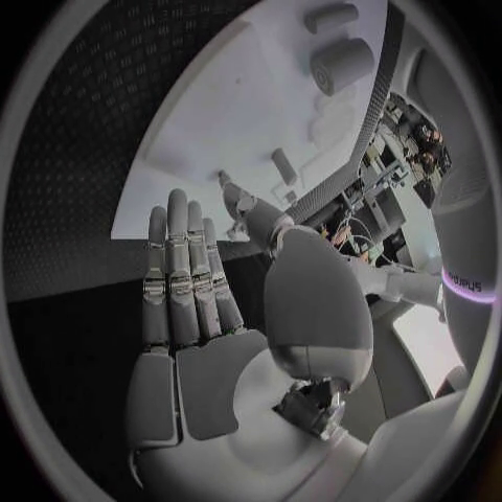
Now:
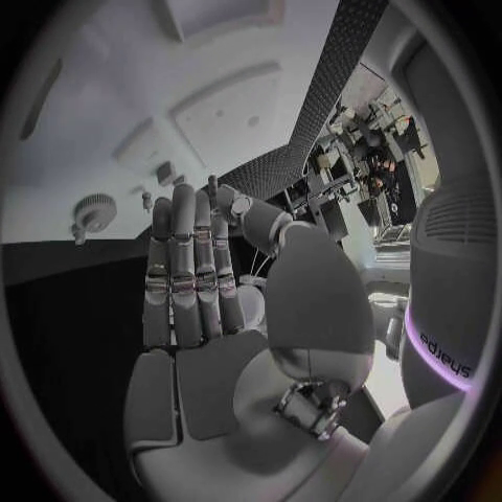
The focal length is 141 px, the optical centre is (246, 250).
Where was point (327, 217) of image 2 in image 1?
[384, 206]
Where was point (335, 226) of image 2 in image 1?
[392, 214]
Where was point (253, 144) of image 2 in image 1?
[329, 169]
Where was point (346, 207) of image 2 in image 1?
[402, 192]
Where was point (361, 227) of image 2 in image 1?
[419, 211]
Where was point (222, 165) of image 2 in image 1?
[311, 185]
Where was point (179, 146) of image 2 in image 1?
[297, 180]
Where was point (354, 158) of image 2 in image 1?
[400, 137]
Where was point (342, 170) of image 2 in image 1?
[392, 156]
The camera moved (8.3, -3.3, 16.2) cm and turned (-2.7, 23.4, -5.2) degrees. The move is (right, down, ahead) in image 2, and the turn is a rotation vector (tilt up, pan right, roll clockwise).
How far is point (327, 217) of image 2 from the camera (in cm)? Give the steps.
Same point in image 1: (384, 206)
Lens distortion: too large to triangulate
Estimated depth ≈ 116.1 cm
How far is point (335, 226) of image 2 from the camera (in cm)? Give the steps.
Same point in image 1: (392, 214)
Lens distortion: too large to triangulate
Estimated depth ≈ 114.1 cm
